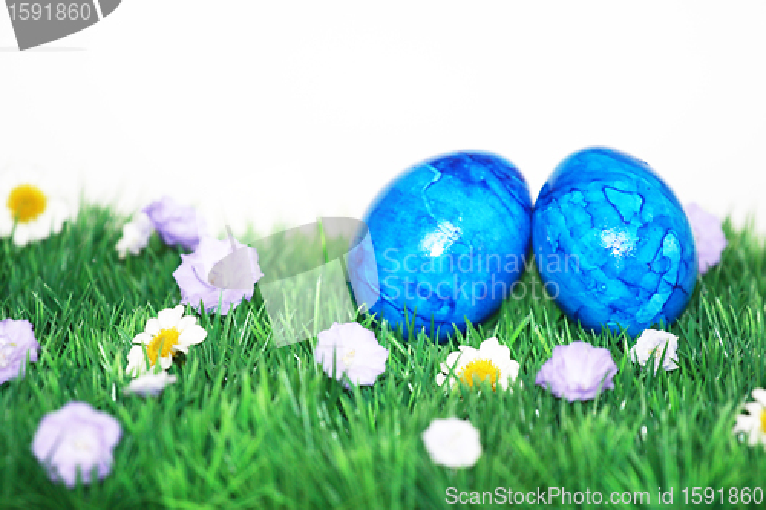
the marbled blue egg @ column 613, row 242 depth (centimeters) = 25.9
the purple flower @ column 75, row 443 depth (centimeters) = 20.6
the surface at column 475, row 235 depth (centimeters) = 26.3
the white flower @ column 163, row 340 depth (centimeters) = 25.1
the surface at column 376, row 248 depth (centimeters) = 26.9
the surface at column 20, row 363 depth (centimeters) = 24.5
